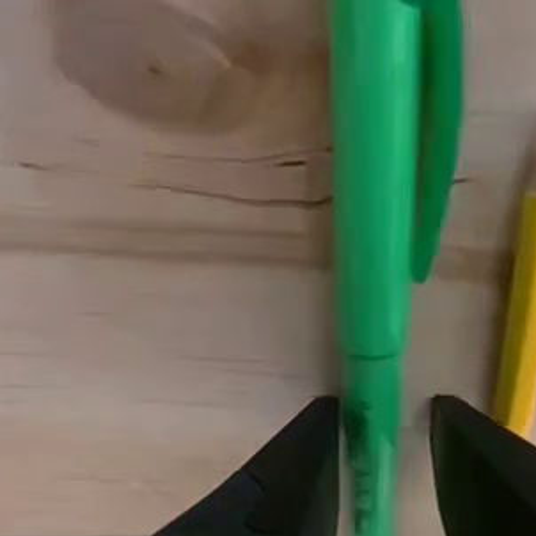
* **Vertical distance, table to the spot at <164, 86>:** 0.0 cm
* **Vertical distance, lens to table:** 8.5 cm
